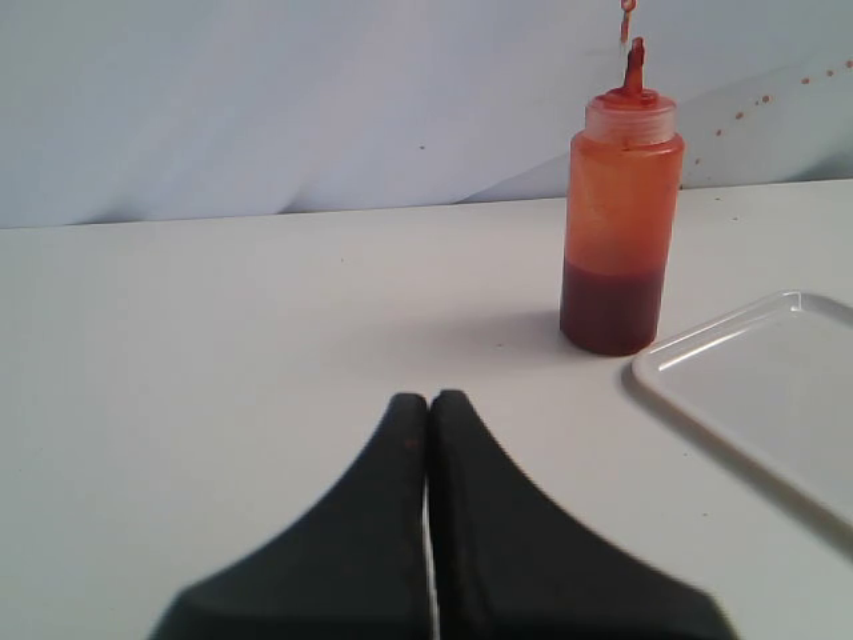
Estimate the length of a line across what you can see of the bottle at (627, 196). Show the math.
True span ≈ 6.6 cm
Endpoints: (569, 193), (676, 200)
Span in pixels = √((676 - 569)² + (200 - 193)²) = 107 px
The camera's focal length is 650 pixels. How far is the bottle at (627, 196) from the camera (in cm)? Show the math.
Distance from the camera = focal length × true span / span in pixels = 650 × 6.6 / 107 = 40.1 cm
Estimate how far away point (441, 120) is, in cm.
65.7
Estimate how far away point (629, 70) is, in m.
0.404
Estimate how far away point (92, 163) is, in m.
0.651
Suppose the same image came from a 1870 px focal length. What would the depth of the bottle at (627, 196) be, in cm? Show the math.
Distance from the camera = focal length × true span / span in pixels = 1870 × 6.6 / 107 = 115.3 cm
